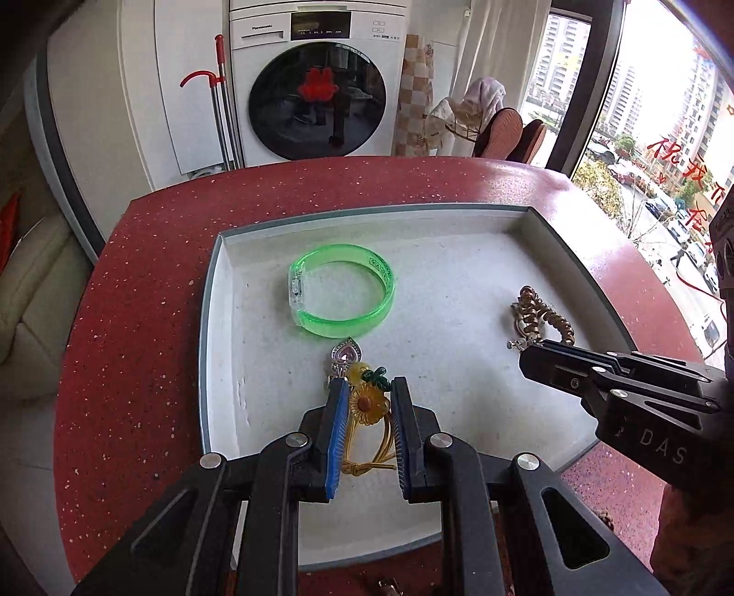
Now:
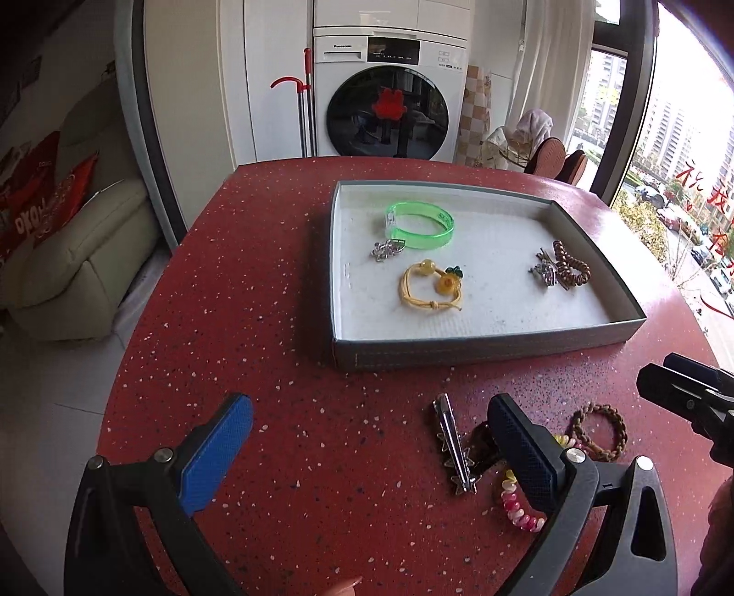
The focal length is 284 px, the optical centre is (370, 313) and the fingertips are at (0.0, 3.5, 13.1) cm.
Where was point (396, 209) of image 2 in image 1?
[306, 265]
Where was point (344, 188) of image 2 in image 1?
[231, 240]
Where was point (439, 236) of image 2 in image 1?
[371, 315]
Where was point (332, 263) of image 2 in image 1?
[206, 402]
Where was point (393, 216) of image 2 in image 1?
[300, 284]
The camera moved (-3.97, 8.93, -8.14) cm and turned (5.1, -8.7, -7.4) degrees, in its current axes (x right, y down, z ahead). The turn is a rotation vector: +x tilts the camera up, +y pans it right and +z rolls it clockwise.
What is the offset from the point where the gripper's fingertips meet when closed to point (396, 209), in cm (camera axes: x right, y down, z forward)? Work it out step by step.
Same point in image 1: (306, 265)
Lens distortion: small
Corrected for the turn = (306, 265) rotated by (-5.1, 8.7, 7.4) degrees = (355, 287)
Parallax in y = 287 - 209 = 78 px
Pixels from centre = 287 - 313 = -26 px
Depth = (focal length · move down - pixels from centre · move ahead) / parallax = (284 · 8.93 - (-26) · (-8.14)) / 78 = (2536.12 - 211.64) / 78 = 2324.48 / 78 = 29.8 cm
Right of the camera ≈ 2.9 cm
Down from the camera ≈ -11.6 cm
From the fingertips = (right, down, depth) - fingertips = (2.9, -11.6, 29.8) - (0.0, 3.5, 13.1) = (2.9, -15.1, 16.7) cm
Between the fingers? no
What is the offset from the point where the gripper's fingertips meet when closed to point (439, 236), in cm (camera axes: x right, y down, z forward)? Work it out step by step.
Same point in image 1: (371, 315)
Lens distortion: small
Corrected for the turn = (371, 315) rotated by (-5.1, 8.7, 7.4) degrees = (413, 343)
Parallax in y = 343 - 236 = 107 px
Pixels from centre = 343 - 313 = 30 px
Depth = (focal length · move down - pixels from centre · move ahead) / parallax = (284 · 8.93 - 30 · (-8.14)) / 107 = (2536.12 - (-244.2)) / 107 = 2780.32 / 107 = 26.0 cm
Right of the camera ≈ 6.7 cm
Down from the camera ≈ -7.4 cm
From the fingertips = (right, down, depth) - fingertips = (6.7, -7.4, 26.0) - (0.0, 3.5, 13.1) = (6.7, -10.9, 12.9) cm
Between the fingers? no
